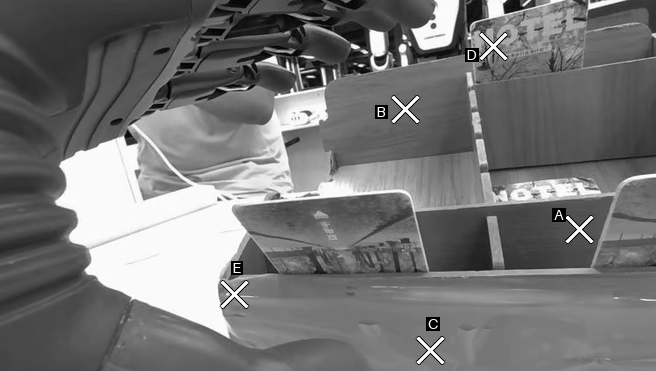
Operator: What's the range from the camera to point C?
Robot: It's 4.8 inches away.
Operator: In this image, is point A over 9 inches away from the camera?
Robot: No.
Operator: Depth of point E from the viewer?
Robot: It's about 5.5 inches away.
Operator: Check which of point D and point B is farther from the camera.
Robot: point B
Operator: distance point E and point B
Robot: About 6.6 inches.
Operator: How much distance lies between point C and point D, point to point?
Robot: About 6.1 inches apart.
